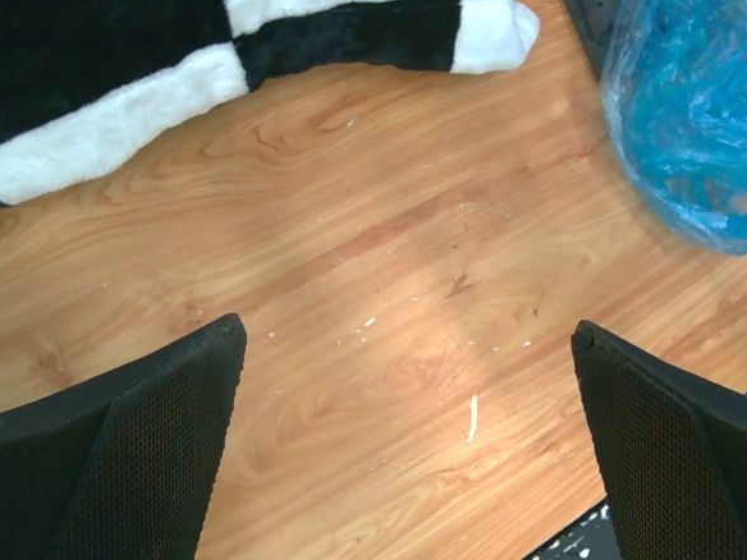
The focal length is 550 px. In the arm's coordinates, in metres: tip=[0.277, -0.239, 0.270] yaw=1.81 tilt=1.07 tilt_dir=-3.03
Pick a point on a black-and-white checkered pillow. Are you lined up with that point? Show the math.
Black-and-white checkered pillow: pixel (47, 60)
Going straight down, the gripper lands at: (325, 346)
Offset right in the picture ≈ -0.145 m
Offset up in the picture ≈ 0.123 m
Picture right, in the arm's axes = (cos(yaw), sin(yaw)) = (cos(1.81), sin(1.81)) = (-0.237, 0.972)
Picture up, in the arm's axes = (-sin(yaw), cos(yaw)) = (-0.972, -0.237)
Move = offset right × picture right + offset up × picture up = -0.145 × (-0.237, 0.972) + 0.123 × (-0.972, -0.237) = (-0.085, -0.170) m
Goal = tip + move = (0.277, -0.239) + (-0.085, -0.170) = (0.192, -0.409) m
Distance to move = √((-0.085)² + (-0.170)²) = 0.190 m
Lined up (within 0.02 m)? 0.190 ≥ 0.02, so no
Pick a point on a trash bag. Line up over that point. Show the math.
Trash bag: pixel (732, 100)
Going straight down, the gripper lands at: (325, 346)
Offset right in the picture ≈ 0.317 m
Offset up in the picture ≈ 0.205 m
Picture right, in the arm's axes = (cos(yaw), sin(yaw)) = (cos(1.81), sin(1.81)) = (-0.237, 0.972)
Picture up, in the arm's axes = (-sin(yaw), cos(yaw)) = (-0.972, -0.237)
Move = offset right × picture right + offset up × picture up = 0.317 × (-0.237, 0.972) + 0.205 × (-0.972, -0.237) = (-0.274, 0.260) m
Goal = tip + move = (0.277, -0.239) + (-0.274, 0.260) = (0.003, 0.021) m
Distance to move = √((-0.274)² + 0.260²) = 0.378 m
Lined up before moving (within 0.02 m)? 0.378 ≥ 0.02, so no
